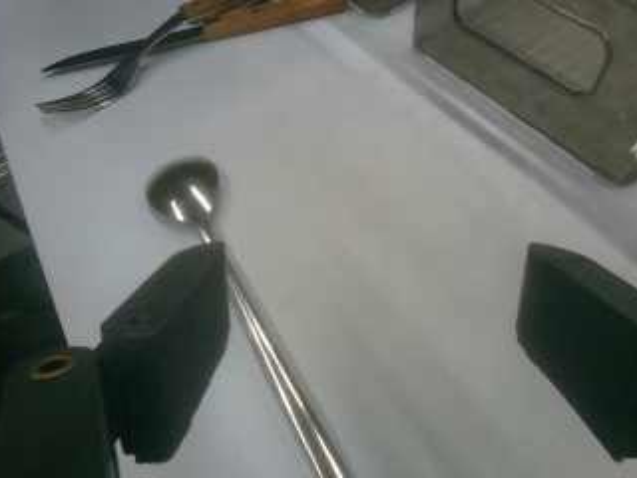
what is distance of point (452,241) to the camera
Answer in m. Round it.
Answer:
0.19 metres, roughly.
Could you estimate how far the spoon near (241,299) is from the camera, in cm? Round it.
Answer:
Roughly 19 centimetres.
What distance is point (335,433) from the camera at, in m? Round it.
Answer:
About 0.16 metres.
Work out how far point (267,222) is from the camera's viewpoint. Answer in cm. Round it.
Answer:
Depth: 21 centimetres.
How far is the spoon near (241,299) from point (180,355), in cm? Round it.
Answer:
Approximately 12 centimetres.
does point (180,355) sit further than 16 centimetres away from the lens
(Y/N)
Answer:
N.
